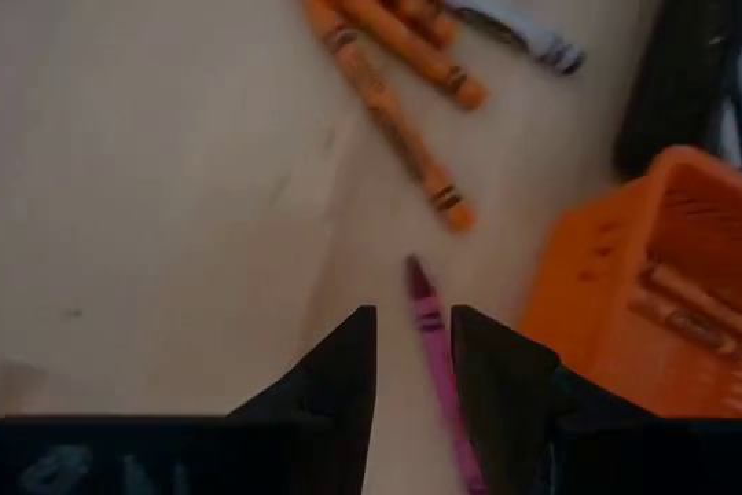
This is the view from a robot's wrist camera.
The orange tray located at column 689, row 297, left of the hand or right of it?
right

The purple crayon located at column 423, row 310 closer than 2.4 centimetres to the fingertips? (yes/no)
no

